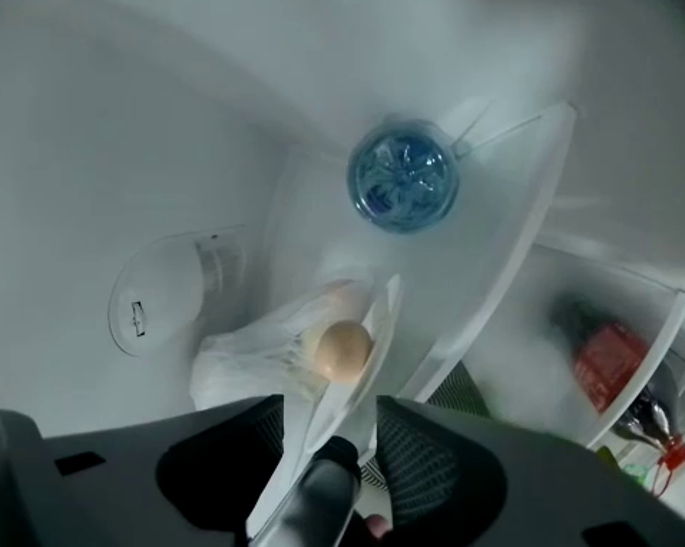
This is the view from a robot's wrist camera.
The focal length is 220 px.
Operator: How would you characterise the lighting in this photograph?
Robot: The lighting is rather dim, with a cool, slightly greenish cast.
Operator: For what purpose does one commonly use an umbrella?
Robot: An umbrella is commonly used to stay dry in the rain.
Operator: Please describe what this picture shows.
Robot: A gripper holds a dark-handled utensil near white storage compartments that contain a brown egg, a translucent plastic bag and bottles.
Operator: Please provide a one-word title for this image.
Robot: Refrigerator
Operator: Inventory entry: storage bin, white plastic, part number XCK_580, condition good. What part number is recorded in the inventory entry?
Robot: XCK_580
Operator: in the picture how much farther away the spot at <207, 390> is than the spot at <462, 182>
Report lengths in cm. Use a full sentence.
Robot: From the camera, the spot at <207, 390> is more distant than the spot at <462, 182> by 6.5 cm.
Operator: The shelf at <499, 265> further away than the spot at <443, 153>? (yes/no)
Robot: no
